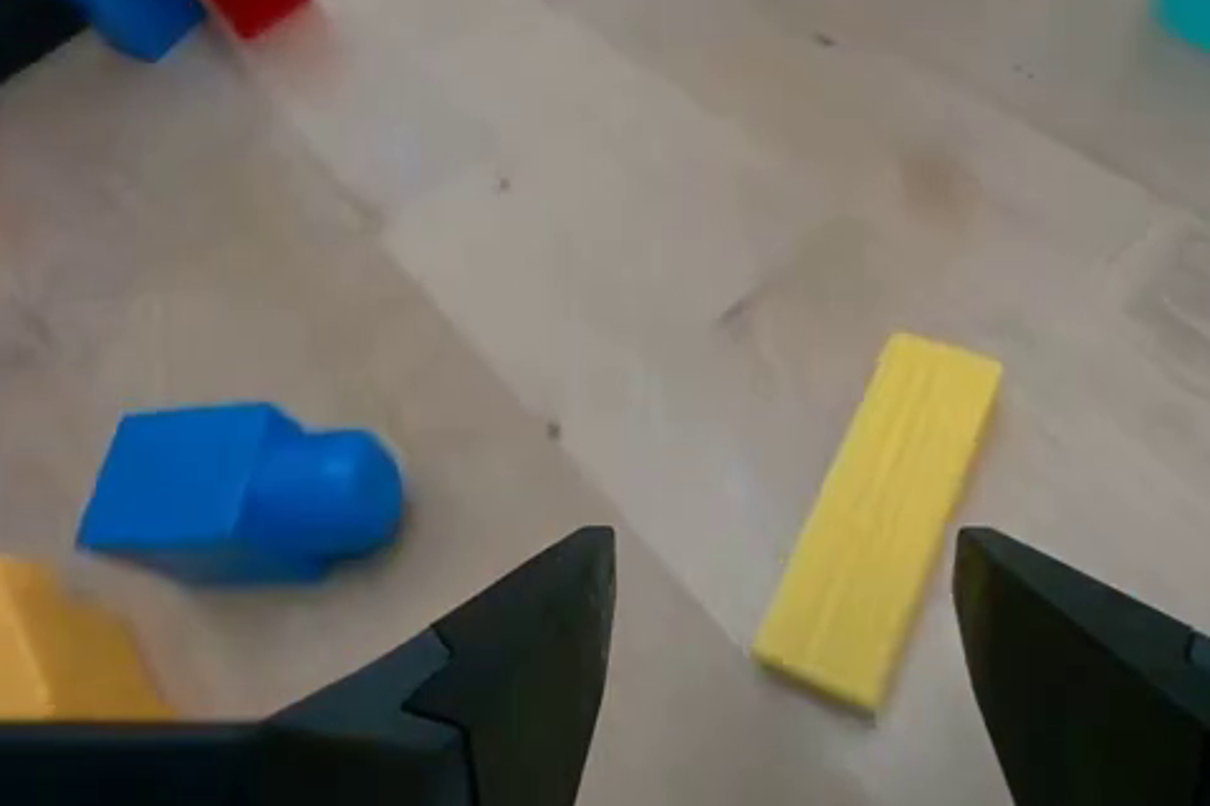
the yellow bar at (x=882, y=519) → the blue rounded block at (x=246, y=486) length: 126 millimeters
length estimate for the blue rounded block: 62 millimeters
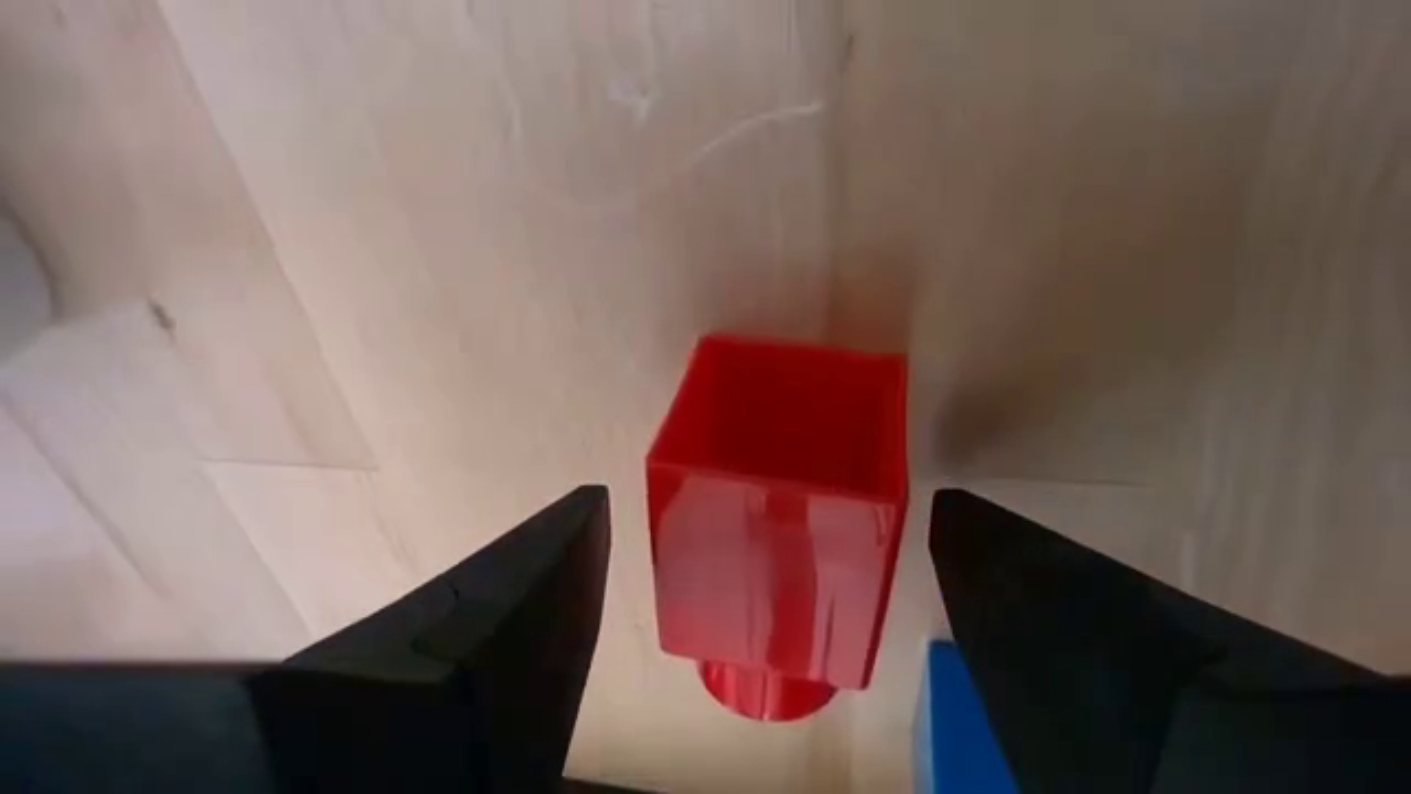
the small red cube block at (x=777, y=512) → the blue block at (x=953, y=711) length: 69 millimeters
length estimate for the small red cube block at (x=777, y=512): 55 millimeters
